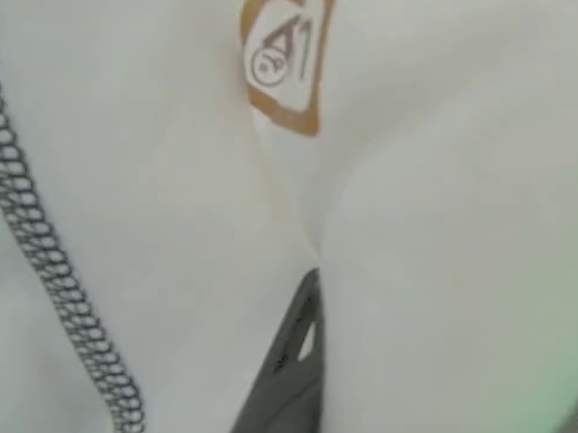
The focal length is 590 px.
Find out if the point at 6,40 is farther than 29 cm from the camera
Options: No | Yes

No

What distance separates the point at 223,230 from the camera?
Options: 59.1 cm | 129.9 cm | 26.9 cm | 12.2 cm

12.2 cm

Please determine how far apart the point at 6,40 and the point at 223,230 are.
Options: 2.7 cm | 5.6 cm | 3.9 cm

5.6 cm

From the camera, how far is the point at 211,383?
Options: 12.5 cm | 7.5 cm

12.5 cm

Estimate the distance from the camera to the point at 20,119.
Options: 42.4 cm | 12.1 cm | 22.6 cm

12.1 cm

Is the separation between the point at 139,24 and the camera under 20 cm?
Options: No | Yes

Yes

